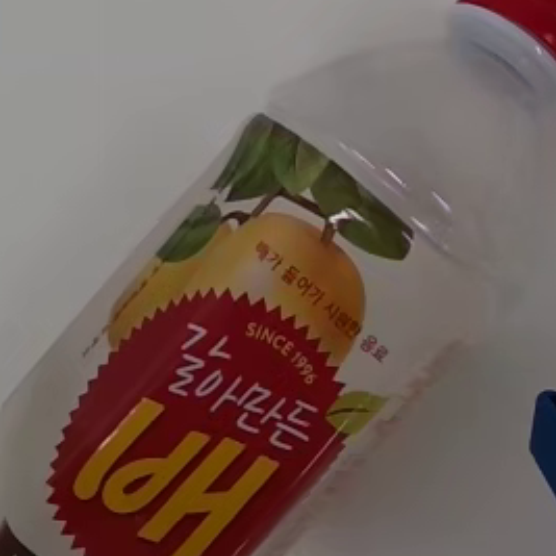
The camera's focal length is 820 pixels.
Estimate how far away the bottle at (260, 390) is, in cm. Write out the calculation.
Real size ~ 5.9 cm
Edges: (121, 271), (349, 466)
Size in the image = sqrt((349 - 121)**2 + (466 - 271)**2) = 300 px
Distance from the camera = focal length * real size / size in the image = 820 * 5.9 / 300 = 16.1 cm
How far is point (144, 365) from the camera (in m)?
0.150
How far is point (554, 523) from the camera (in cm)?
17.8
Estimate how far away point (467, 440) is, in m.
0.188
